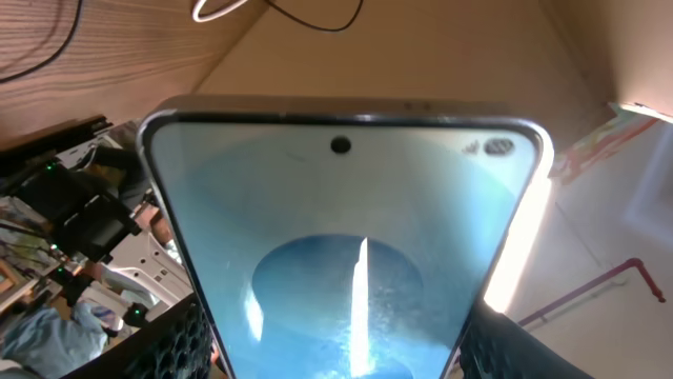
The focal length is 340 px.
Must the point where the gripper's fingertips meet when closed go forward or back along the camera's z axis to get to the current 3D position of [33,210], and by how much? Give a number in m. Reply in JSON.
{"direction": "forward", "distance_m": 0.314}

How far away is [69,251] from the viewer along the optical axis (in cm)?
42.7

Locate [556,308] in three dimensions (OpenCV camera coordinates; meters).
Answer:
(1.470, 0.791, 2.260)

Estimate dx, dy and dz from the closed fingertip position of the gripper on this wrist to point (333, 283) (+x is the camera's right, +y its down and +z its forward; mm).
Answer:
(0, -12, -17)

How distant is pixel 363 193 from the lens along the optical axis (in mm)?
65

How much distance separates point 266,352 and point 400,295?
4.1cm

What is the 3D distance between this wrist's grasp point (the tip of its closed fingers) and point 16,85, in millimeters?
392

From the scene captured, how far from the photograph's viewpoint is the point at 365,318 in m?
0.084

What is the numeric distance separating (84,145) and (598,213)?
2978 millimetres

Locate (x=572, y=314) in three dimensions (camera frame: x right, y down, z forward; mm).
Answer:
(1589, 833, 2276)

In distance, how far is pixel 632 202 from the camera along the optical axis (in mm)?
2352

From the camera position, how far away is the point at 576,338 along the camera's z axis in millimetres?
2207

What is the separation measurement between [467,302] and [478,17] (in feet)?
2.792

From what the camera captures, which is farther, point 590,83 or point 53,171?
point 590,83

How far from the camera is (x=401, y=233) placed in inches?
2.75

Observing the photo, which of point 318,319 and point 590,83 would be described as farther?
point 590,83

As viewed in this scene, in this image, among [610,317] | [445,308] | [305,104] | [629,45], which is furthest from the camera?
[610,317]

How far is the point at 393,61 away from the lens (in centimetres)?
82.0

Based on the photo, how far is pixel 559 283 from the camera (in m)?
2.389

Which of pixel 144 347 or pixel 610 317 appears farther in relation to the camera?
pixel 610 317

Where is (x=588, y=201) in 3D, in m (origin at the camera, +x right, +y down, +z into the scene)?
(1.838, 0.080, 2.469)

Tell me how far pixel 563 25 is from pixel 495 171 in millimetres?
917

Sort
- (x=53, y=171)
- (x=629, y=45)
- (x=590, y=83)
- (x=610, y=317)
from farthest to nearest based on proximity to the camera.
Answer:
1. (x=610, y=317)
2. (x=590, y=83)
3. (x=629, y=45)
4. (x=53, y=171)

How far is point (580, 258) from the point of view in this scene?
2401mm

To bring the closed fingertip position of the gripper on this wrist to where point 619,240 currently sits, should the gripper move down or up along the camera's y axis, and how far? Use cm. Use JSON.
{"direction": "down", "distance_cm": 31.1}

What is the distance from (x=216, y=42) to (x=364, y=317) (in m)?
0.736
